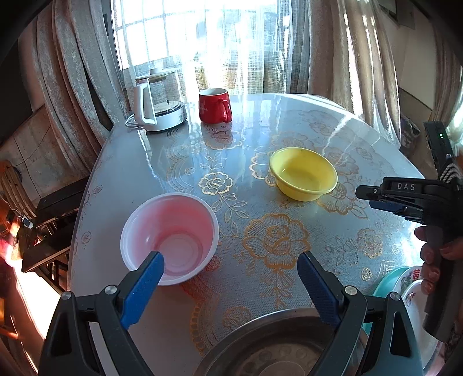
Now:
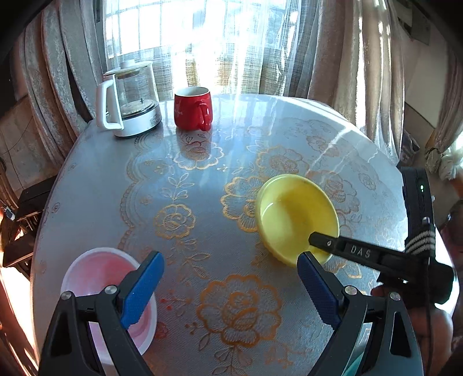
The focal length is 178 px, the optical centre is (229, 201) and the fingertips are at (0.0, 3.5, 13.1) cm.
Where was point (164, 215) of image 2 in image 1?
[207, 180]
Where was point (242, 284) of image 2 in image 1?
[275, 220]
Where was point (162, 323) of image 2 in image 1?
[214, 257]
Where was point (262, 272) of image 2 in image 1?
[289, 211]
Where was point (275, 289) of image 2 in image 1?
[301, 223]
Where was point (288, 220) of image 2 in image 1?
[298, 176]
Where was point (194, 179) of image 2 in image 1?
[226, 155]
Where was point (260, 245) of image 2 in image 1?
[284, 194]
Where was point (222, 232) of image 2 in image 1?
[254, 187]
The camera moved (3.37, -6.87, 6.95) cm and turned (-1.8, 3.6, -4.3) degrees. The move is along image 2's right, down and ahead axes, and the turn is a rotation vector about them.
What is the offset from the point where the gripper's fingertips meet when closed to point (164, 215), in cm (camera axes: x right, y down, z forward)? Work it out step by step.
Match in image 1: (207, 180)
Lens distortion: small
With the camera's turn undone = (207, 180) rotated by (1.8, -3.6, 4.3) degrees = (197, 172)
Disparity in y = 172 − 215 = -43 px
Pixels from centre = 172 − 201 = -29 px
Depth = (focal length × move down − pixels from centre × move ahead) ÷ disparity = (178 × (-6.87) − (-29) × 6.95) ÷ (-43) = (-1222.86 − (-201.55)) ÷ (-43) = -1021.31 ÷ (-43) = 23.8 cm
Right of the camera ≈ -9.1 cm
Down from the camera ≈ 1.9 cm
Offset = (right, down, depth) − fingertips = (-9.1, 1.9, 23.8) − (0.0, 3.5, 13.1) = (-9.1, -1.6, 10.7) cm
Between the fingers? no
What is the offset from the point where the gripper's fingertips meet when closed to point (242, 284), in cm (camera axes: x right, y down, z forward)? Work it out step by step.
Match in image 1: (275, 220)
Lens distortion: too large to triangulate
Depth by eye ≈ 18.3 cm
Right of the camera ≈ 1.4 cm
Down from the camera ≈ 9.3 cm
Offset = (right, down, depth) − fingertips = (1.4, 9.3, 18.3) − (0.0, 3.5, 13.1) = (1.4, 5.8, 5.2) cm
Between the fingers? no
